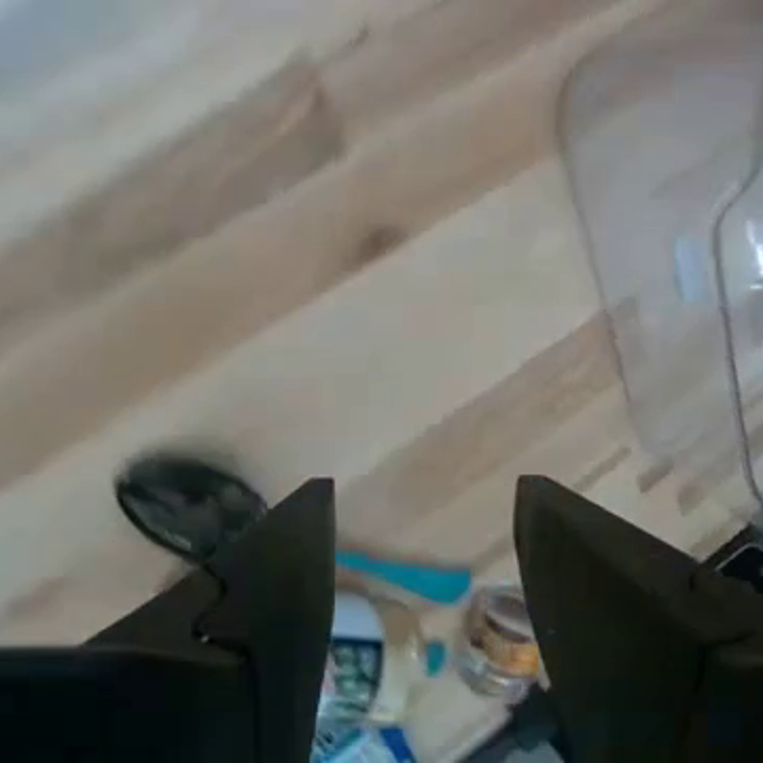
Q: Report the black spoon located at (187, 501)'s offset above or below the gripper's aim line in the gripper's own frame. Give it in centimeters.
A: down by 8.3 centimeters
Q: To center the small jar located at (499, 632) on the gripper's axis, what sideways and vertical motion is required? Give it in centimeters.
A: right by 5.6 centimeters, down by 19.2 centimeters
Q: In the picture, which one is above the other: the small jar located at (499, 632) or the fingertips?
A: the fingertips
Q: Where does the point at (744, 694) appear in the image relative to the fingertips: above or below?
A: below
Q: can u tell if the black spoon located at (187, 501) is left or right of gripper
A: left
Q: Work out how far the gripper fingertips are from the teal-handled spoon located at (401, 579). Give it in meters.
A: 0.258 meters
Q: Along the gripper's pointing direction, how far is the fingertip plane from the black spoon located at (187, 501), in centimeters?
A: 14.9 centimeters
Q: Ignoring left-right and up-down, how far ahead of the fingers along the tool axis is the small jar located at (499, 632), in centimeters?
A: 20.3 centimeters
